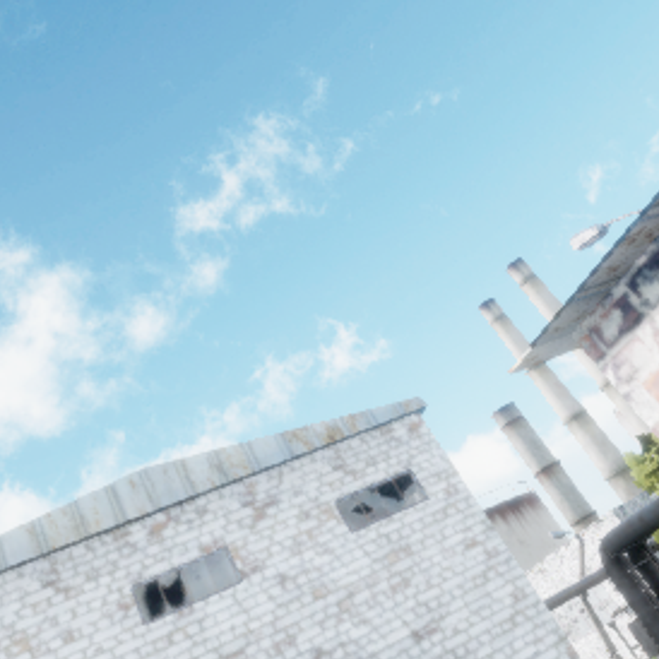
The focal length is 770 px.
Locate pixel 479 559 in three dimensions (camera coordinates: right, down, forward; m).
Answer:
(4.10, 6.50, 24.30)

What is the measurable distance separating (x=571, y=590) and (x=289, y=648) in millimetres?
30602

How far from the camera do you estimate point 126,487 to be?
21892mm

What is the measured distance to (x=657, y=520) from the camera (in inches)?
932

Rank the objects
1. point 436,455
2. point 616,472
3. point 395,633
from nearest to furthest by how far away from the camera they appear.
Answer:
point 395,633, point 436,455, point 616,472

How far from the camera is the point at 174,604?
29.8m

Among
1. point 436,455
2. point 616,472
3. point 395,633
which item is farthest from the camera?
point 616,472

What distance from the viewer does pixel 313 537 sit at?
23108mm

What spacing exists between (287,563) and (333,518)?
200 cm

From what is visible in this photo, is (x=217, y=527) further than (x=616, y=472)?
No

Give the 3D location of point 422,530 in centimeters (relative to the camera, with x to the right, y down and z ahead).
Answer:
(248, 575, 2425)

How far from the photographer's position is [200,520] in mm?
22336

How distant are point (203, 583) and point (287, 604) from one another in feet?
32.3

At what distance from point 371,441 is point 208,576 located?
10.1m

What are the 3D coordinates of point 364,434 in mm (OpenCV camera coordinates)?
(885, 3190, 25530)

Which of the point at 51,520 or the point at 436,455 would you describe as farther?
the point at 436,455

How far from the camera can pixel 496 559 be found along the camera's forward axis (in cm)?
2446

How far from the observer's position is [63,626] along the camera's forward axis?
19754 millimetres

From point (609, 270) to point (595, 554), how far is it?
2258 inches

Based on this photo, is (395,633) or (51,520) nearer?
(51,520)

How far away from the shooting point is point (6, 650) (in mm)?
19052

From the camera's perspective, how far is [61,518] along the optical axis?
68.5 ft

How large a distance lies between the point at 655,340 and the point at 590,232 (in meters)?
15.2
